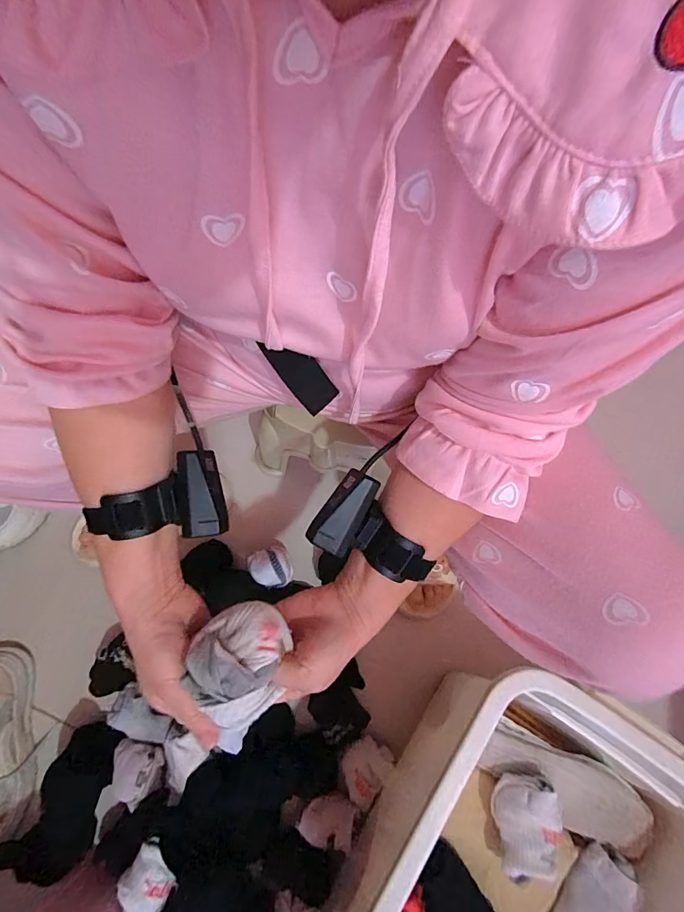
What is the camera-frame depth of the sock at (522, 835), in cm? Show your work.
Edge pixels: (520, 773), (527, 881)
True size across the view ≈ 12.2 cm
Size in pixels = √((527 - 520)² + (881 - 773)²) = 108 px
Focal length ≈ 410 px
Distance = focal length × true size / size in pixels = 410 × 12.2 / 108 = 46.3 cm
